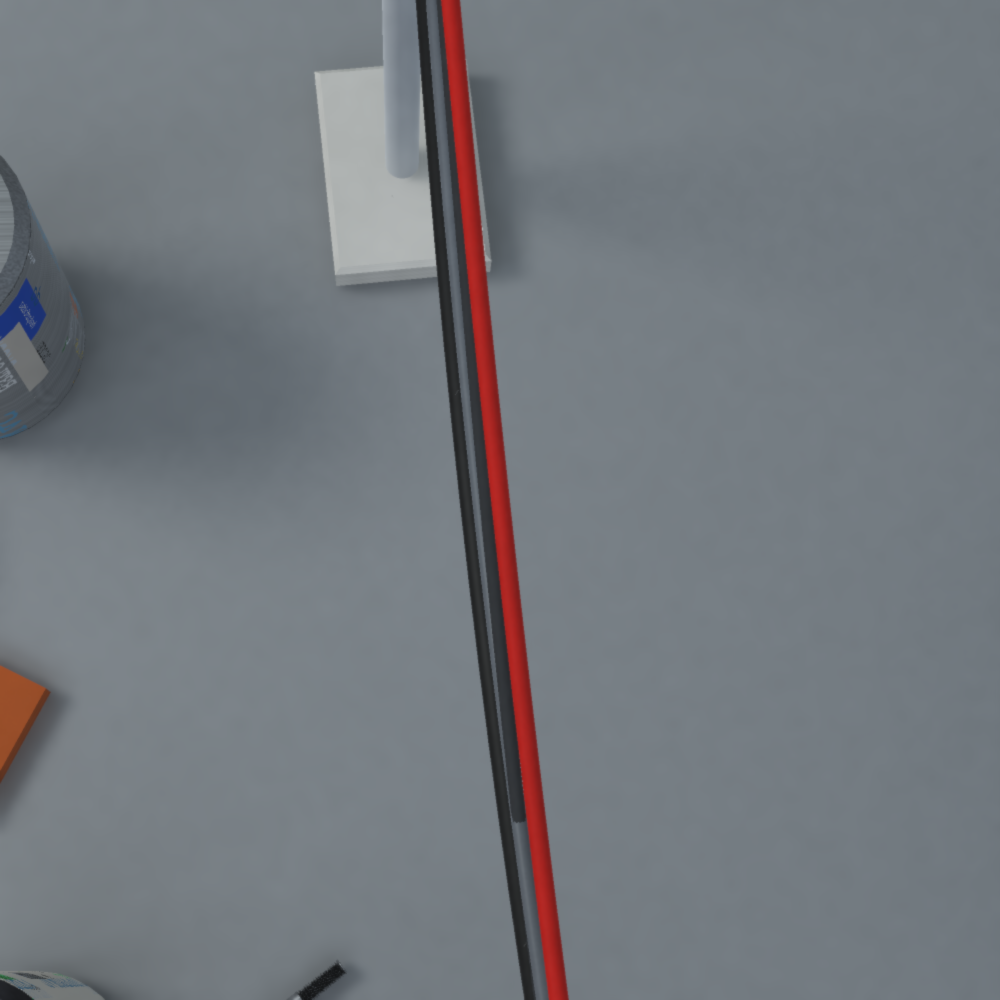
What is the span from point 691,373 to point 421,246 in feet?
0.352

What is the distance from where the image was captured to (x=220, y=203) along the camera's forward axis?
0.688m

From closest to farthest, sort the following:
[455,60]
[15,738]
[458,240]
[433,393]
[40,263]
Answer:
[455,60] → [458,240] → [40,263] → [15,738] → [433,393]

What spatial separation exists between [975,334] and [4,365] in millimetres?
345

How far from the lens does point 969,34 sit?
0.720 meters

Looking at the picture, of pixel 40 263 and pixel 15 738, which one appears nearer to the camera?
pixel 40 263

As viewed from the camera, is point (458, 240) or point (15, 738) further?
point (15, 738)

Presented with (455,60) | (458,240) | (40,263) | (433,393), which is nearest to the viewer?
(455,60)

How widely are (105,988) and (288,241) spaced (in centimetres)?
26.8

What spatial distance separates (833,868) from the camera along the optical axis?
64.1 centimetres

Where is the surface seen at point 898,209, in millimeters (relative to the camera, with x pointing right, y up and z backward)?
(148, 108, -701)

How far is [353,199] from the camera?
2.214ft

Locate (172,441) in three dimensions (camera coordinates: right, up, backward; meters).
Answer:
(-0.116, 0.021, -0.665)

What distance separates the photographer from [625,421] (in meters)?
0.676

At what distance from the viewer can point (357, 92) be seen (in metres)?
0.685

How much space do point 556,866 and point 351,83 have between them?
28.9 cm

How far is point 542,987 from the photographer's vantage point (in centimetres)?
39.8

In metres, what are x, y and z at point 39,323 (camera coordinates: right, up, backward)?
(-0.147, 0.056, -0.602)

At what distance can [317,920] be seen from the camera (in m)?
0.628

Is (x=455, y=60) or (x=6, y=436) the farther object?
(x=6, y=436)

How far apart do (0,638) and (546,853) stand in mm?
331

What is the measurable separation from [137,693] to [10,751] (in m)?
0.046

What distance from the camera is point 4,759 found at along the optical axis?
62.6 cm
